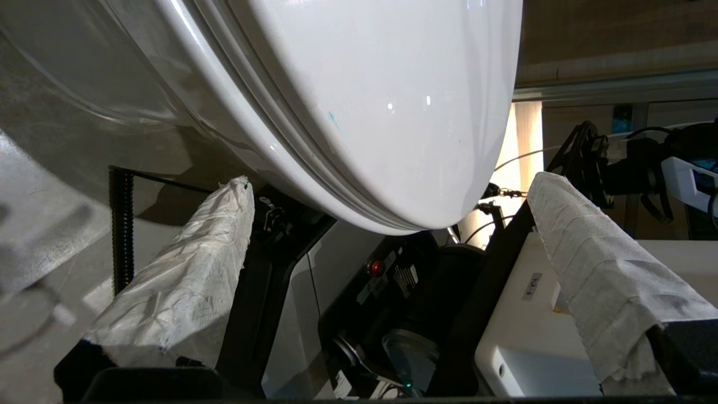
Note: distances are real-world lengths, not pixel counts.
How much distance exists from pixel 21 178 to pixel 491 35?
53.9 centimetres

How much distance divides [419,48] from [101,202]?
1.568 ft

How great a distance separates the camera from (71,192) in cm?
46.9

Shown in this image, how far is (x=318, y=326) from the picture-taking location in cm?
48.7

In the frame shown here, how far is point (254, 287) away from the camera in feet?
1.526

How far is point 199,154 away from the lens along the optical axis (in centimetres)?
58.2

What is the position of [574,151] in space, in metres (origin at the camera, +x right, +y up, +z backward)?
(0.358, 0.095, -0.594)

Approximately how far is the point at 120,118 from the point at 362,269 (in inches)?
15.50

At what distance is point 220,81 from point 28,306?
1.586 ft

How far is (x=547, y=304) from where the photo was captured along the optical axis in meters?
0.367

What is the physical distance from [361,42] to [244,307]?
0.384 meters

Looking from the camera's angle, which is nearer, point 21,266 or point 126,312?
point 126,312

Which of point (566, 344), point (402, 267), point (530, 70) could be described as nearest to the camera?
point (566, 344)

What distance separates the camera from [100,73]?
1.542 feet

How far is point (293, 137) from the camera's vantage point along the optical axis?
0.188 metres

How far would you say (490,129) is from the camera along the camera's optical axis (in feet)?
1.101

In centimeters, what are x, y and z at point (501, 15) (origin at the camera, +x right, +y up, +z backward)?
(13.0, 17.3, -32.3)

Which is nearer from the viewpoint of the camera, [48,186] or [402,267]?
[48,186]

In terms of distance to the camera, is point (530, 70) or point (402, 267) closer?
point (402, 267)

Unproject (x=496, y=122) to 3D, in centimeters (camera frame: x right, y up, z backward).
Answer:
(13.3, 8.2, -34.5)

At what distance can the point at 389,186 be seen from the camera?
0.223 meters

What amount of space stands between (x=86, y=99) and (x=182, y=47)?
41.3 centimetres

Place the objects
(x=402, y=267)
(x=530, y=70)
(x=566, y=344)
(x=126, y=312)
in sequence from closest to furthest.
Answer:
(x=126, y=312) → (x=566, y=344) → (x=402, y=267) → (x=530, y=70)
